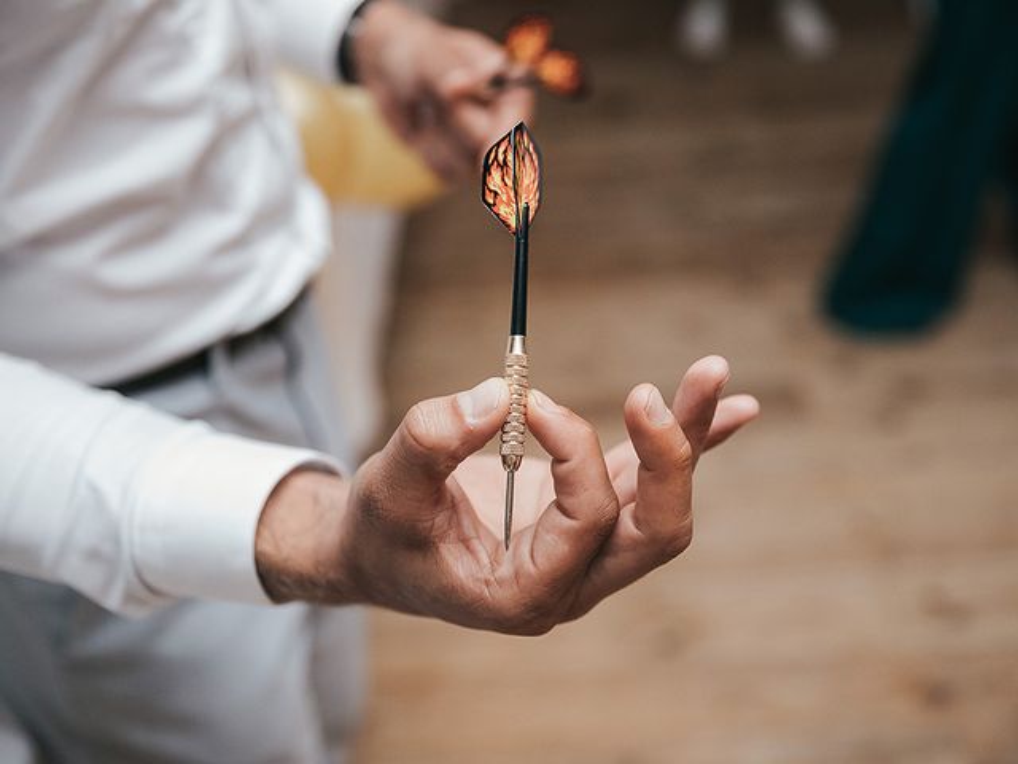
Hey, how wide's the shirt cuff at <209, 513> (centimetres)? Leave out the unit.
7.8

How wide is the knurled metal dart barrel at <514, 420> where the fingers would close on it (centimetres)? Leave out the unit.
0.7

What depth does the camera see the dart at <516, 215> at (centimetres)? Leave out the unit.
61.4

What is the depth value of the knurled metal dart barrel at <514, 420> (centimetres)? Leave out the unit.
60.3

